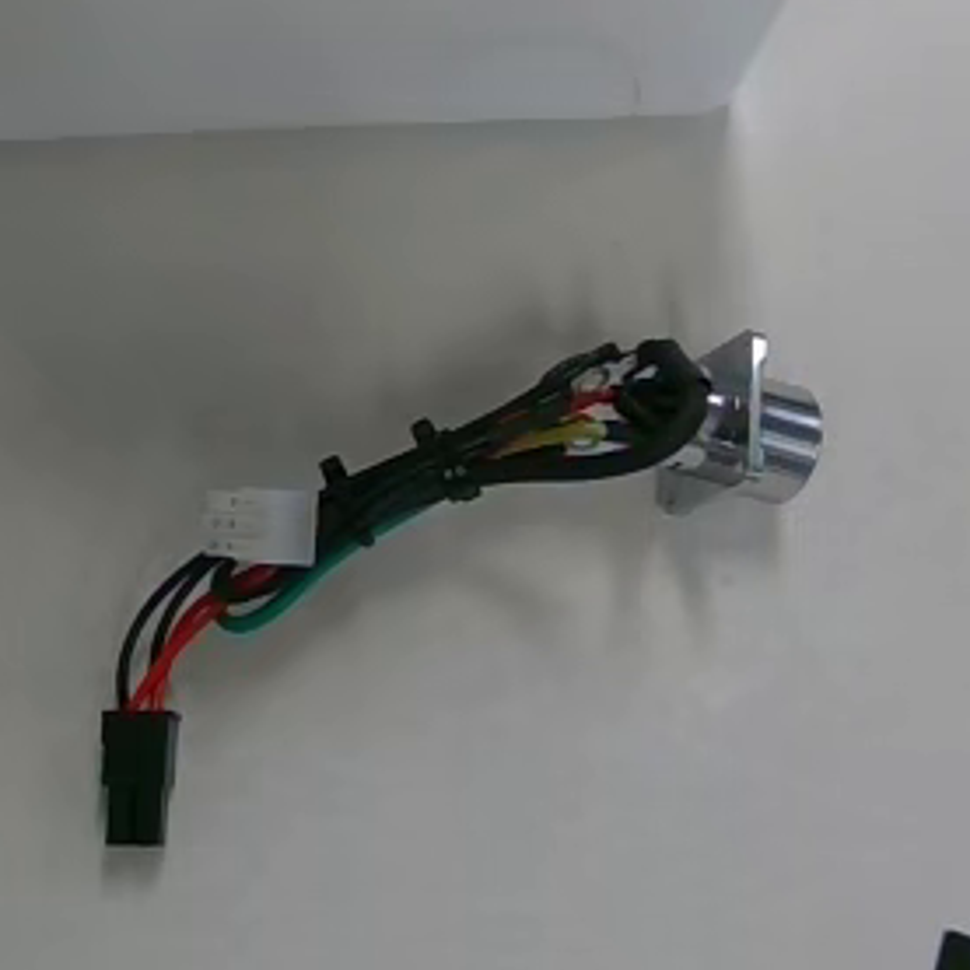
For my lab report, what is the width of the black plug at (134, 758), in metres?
0.013 metres
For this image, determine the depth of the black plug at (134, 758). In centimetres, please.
26.6 centimetres
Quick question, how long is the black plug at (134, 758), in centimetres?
2.5 centimetres
